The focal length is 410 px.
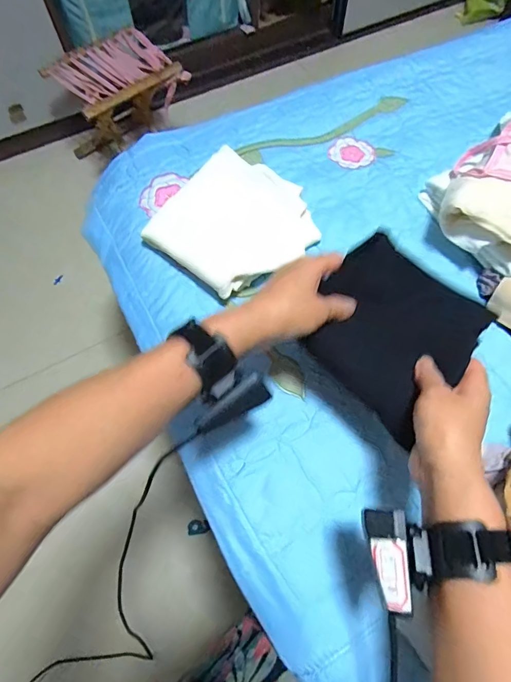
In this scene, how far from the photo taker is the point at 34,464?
0.259 m

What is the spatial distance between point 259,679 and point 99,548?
0.613m

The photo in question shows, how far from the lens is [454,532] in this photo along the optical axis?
27.8 centimetres

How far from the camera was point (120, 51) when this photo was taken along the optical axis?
3.739 ft

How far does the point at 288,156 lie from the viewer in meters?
0.637

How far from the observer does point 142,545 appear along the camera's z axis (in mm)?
838

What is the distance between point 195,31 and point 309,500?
1645 millimetres

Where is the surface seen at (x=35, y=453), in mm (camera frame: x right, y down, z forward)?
(-141, 72, 263)

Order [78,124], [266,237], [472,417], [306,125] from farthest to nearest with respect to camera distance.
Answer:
[78,124], [306,125], [266,237], [472,417]

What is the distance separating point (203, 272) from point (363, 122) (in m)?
0.409

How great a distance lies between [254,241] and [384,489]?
1.090 feet

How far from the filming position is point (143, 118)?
1282 mm

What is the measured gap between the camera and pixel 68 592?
84.3 centimetres

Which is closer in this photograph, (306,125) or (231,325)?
(231,325)

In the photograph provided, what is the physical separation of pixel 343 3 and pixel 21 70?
1.147 m

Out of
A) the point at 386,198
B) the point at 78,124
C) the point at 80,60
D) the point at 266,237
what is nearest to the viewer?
the point at 266,237

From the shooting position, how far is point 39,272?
5.636 feet

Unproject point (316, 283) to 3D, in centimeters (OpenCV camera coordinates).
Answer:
(5.9, -5.5, 39.2)

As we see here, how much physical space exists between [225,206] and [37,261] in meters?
1.434

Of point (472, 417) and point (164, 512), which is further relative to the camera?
point (164, 512)

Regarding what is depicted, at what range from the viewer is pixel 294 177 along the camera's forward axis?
0.612 m

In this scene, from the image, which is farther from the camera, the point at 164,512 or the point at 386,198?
the point at 164,512

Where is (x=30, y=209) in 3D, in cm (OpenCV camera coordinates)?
(-86.5, -50.7, 157.5)
